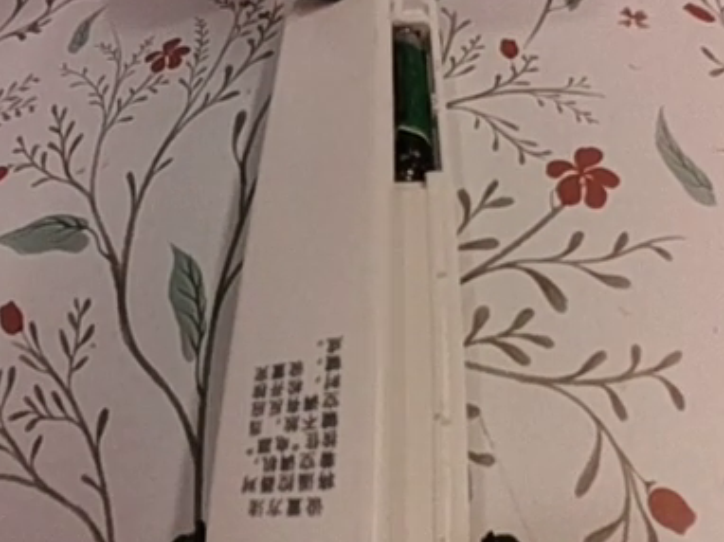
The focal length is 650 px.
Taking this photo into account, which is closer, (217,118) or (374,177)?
(374,177)

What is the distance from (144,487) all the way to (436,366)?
0.062 meters

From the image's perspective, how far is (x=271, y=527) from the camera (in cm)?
8.3

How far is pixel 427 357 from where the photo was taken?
0.325ft

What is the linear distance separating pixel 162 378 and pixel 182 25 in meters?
0.116

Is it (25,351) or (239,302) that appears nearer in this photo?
(239,302)

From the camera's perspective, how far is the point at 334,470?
0.084 metres

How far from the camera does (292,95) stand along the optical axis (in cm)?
13.1

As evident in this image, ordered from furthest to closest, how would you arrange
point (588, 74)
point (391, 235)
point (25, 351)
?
1. point (588, 74)
2. point (25, 351)
3. point (391, 235)

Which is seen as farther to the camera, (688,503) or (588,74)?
(588,74)

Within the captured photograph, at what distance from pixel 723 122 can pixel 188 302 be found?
0.472ft

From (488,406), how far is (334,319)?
0.135 ft

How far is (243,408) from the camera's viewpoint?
0.095m

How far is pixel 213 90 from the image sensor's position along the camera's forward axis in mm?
170

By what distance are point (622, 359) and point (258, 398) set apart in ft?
0.242

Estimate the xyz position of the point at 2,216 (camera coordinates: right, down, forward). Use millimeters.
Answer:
(-95, -13, 153)

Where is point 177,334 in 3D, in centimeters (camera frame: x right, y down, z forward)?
(-3.9, 1.4, 13.3)

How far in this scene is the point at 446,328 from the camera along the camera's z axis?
0.338 ft

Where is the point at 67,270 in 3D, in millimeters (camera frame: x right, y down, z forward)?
(-70, 0, 143)

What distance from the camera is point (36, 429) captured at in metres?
0.123

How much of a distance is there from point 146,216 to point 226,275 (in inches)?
1.09

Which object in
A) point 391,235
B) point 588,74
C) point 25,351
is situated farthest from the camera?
point 588,74

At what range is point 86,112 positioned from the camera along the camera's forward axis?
170 mm
